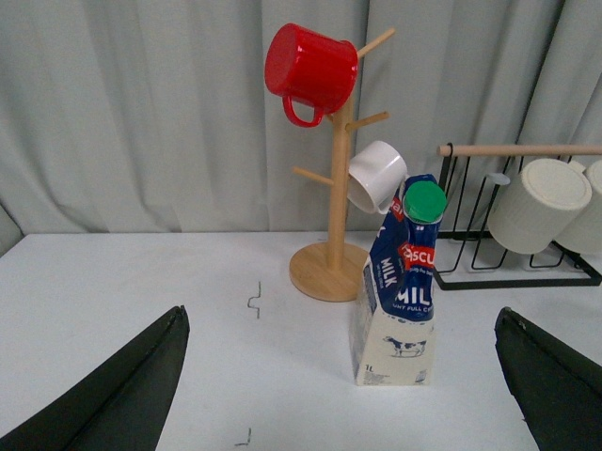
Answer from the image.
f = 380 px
Input: From the camera's view, a person staring at the cup seen at (310, 66) hears 'look at the green cap seen at (425, 201)'. Which way do they turn, left or right?
Output: right
Input: Sweeping a ruler's edge bottom-to-top across the picture, which object does it meet first, the cup seen at (310, 66) or the green cap seen at (425, 201)?
Output: the green cap
Input: Holding the green cap seen at (425, 201) still, which way must the gripper be shifted, right or left as the camera sees it, to end up at the green cap seen at (425, 201)?
Output: right
Input: Suppose a bug flipped the camera feed horizontally. Would the cup seen at (310, 66) then show up to the left or right of the small white mug seen at (550, 192)?
Output: right
Input: Counting pixel rows from the top of the image, which of the cup seen at (310, 66) or the green cap seen at (425, 201) has the lower row index?
Output: the cup
